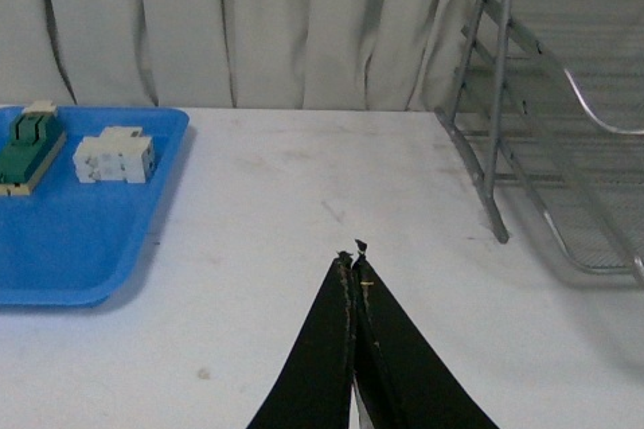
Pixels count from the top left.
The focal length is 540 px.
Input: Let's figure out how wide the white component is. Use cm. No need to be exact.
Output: 8 centimeters
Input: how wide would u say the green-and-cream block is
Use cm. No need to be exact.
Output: 5 centimeters
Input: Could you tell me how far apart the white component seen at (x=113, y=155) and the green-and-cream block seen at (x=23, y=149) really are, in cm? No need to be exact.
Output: 10 centimeters
